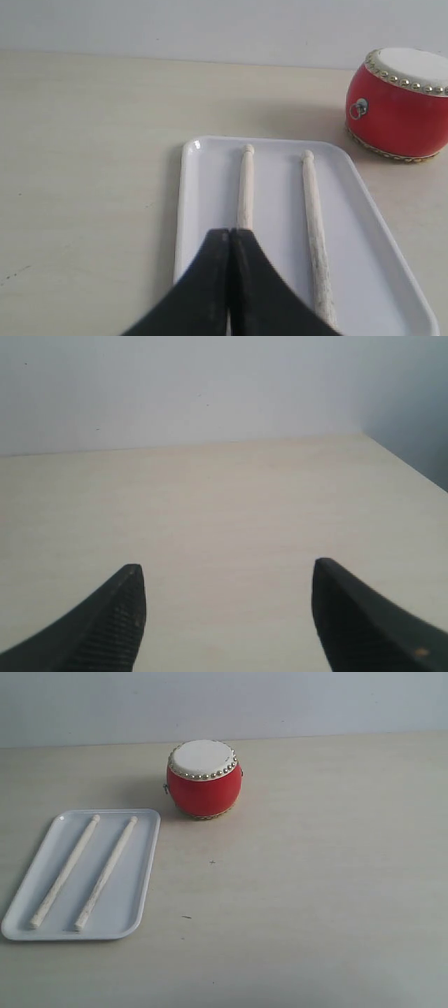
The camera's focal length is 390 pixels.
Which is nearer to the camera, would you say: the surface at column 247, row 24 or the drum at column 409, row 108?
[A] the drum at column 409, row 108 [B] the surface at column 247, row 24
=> [A] the drum at column 409, row 108
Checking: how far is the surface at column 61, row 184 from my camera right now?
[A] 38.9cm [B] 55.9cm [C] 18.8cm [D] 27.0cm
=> [A] 38.9cm
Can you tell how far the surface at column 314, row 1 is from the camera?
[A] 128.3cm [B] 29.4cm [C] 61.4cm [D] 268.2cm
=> [C] 61.4cm
